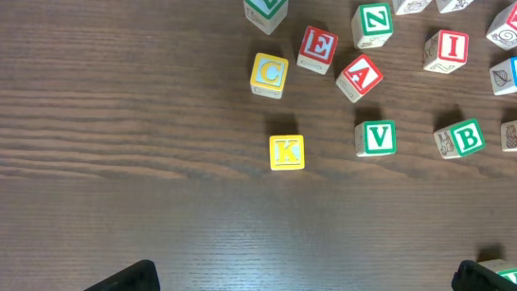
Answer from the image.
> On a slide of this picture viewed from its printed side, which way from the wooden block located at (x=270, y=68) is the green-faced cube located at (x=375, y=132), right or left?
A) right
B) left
A
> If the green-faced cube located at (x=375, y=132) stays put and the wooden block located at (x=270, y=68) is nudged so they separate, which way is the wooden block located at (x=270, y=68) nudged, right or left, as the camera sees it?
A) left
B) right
A
